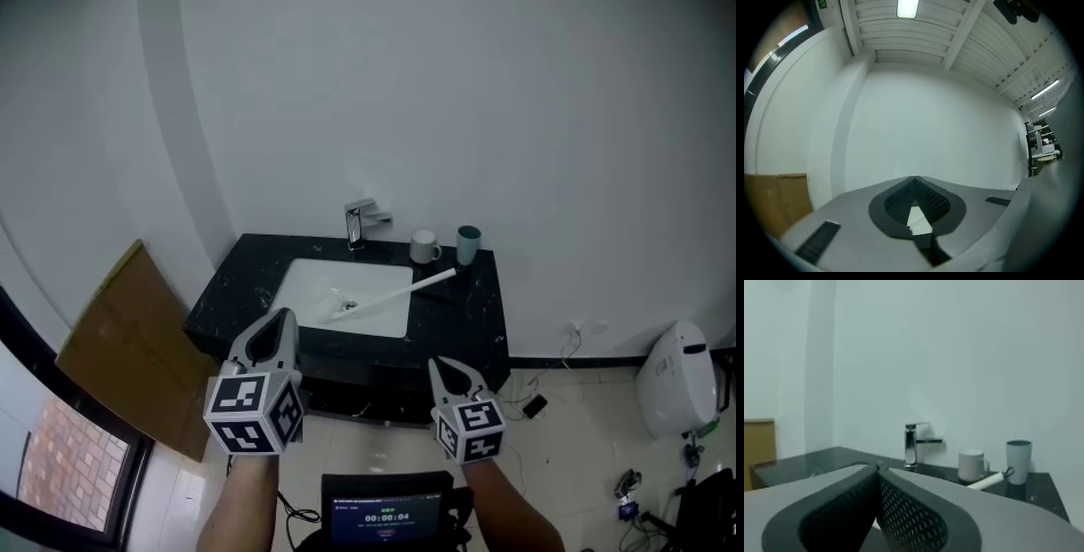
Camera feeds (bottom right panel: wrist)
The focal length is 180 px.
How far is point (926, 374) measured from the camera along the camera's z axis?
82.7 cm

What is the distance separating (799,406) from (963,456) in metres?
0.921

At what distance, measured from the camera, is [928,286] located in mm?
753

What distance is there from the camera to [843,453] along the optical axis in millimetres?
982

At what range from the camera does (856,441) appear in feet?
3.457

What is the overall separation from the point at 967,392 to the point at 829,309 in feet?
3.404

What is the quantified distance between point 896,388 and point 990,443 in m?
0.500

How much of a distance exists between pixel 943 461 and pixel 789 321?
1314mm

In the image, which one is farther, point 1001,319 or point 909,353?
point 909,353

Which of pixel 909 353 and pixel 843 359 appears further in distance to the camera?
pixel 843 359

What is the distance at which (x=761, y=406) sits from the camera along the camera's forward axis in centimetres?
97.5

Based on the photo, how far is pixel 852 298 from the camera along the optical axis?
0.952m

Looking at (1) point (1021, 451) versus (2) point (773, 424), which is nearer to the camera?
(1) point (1021, 451)

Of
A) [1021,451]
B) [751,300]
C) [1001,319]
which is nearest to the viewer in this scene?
[1021,451]

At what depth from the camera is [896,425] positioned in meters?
0.927

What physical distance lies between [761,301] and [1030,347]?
5.398 feet

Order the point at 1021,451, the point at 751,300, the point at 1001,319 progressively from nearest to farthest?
the point at 1021,451 < the point at 1001,319 < the point at 751,300

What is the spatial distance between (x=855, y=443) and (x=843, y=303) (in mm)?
933

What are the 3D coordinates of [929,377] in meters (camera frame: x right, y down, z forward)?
(0.074, -0.176, 0.822)

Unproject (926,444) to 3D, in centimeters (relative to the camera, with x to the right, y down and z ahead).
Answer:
(6.2, 13.7, 86.9)

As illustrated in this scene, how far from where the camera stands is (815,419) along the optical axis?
100.2 centimetres

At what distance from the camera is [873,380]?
3.134 feet

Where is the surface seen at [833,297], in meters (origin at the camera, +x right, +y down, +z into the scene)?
(-0.558, -0.827, 0.998)
